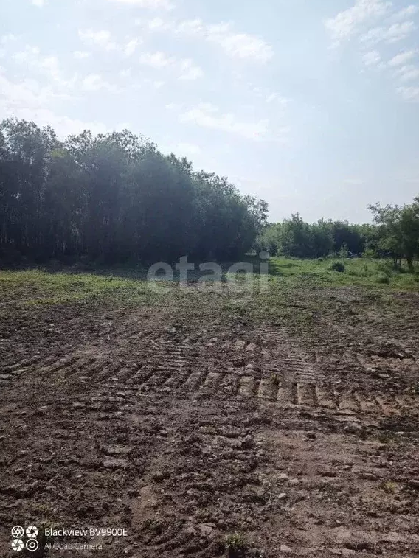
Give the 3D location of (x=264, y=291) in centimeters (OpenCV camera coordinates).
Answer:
(176, 40, 1300)

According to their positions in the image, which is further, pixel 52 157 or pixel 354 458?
pixel 52 157

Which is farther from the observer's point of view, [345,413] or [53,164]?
[53,164]

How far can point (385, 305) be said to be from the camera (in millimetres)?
10526

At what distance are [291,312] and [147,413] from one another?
6062 millimetres

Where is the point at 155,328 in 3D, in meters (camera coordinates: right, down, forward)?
(-0.97, 0.89, 7.30)

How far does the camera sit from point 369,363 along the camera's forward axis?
18.2ft

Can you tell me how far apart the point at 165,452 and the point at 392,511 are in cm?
158

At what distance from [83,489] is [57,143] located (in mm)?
22142

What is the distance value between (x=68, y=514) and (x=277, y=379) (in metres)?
2.86

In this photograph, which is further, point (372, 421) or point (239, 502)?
point (372, 421)

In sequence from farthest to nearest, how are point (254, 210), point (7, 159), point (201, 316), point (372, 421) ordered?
point (254, 210)
point (7, 159)
point (201, 316)
point (372, 421)

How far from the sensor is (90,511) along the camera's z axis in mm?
2423

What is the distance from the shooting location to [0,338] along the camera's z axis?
6028mm

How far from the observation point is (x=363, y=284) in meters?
15.5

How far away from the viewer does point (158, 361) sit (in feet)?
17.5

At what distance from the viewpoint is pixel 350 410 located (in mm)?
4002

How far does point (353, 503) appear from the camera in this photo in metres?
2.58

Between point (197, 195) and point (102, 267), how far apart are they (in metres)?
8.51

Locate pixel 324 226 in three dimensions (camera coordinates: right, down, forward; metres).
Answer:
(12.52, -5.68, 44.01)

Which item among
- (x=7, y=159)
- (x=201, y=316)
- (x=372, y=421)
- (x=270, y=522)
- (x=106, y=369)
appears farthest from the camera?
(x=7, y=159)

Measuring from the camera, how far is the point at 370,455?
3.16 m

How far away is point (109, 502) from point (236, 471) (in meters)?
0.88
